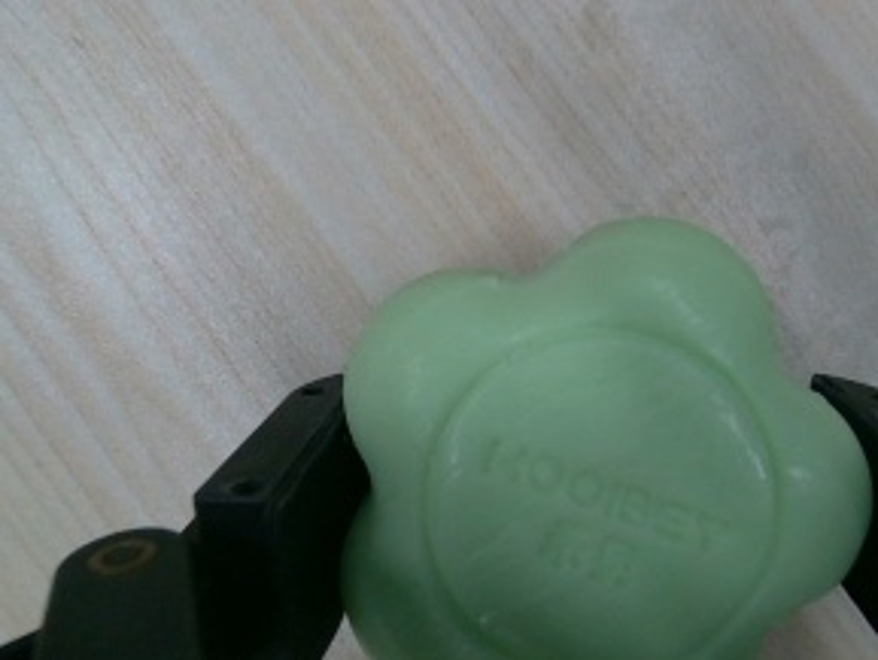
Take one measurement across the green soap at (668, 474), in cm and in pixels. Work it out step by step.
Physical size: about 4.9 cm
Endpoints: (372, 474), (867, 474)
Size in the image = 867 - 372 = 495 px
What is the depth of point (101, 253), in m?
0.102
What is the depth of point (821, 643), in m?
0.109
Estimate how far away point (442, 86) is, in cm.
10.2
